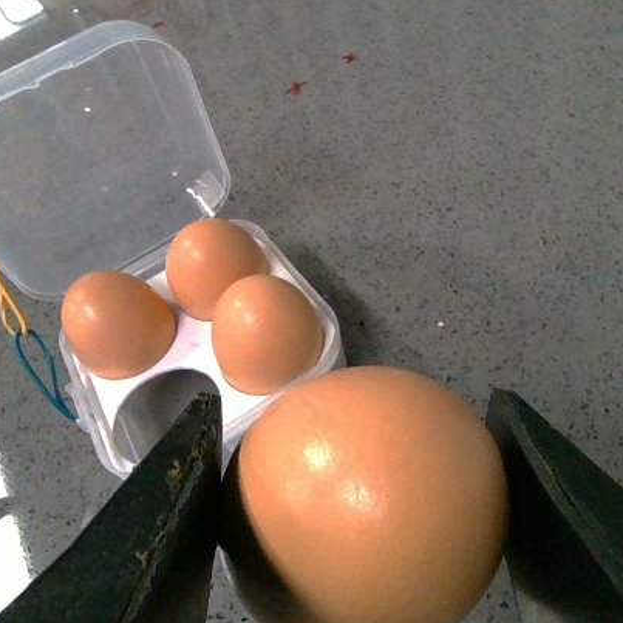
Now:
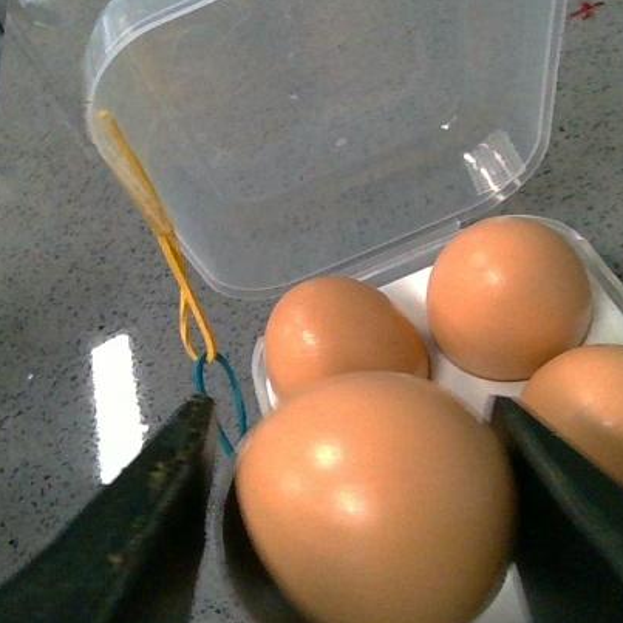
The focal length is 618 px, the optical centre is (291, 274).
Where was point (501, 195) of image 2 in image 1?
[212, 212]
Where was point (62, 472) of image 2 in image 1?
out of view
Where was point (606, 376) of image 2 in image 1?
[246, 289]
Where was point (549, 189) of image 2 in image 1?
[268, 208]
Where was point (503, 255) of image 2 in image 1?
[199, 239]
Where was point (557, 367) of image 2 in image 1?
[225, 292]
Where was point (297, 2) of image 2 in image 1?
[45, 106]
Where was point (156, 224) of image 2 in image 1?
out of view
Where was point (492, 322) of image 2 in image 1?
[198, 279]
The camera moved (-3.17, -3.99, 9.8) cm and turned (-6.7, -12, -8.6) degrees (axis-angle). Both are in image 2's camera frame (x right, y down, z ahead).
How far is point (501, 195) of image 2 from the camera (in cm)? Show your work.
Match in image 1: (212, 212)
Lens distortion: small
With the camera's turn undone = (212, 212) rotated by (6.7, 12, 8.6) degrees = (357, 137)
Disparity in x = 357 - 501 = -144 px
Pixels from centre = 357 - 291 = 66 px
Depth = (focal length · move right - pixels from centre · move ahead) / disparity = (618 · (-3.17) - 66 · 9.8) / (-144) = (-1959.06 - 646.8) / (-144) = -2605.86 / (-144) = 18.1 cm
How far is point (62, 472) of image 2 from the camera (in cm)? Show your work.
Match in image 1: out of view, so can't triangulate
Depth by eye ≈ 22.5 cm
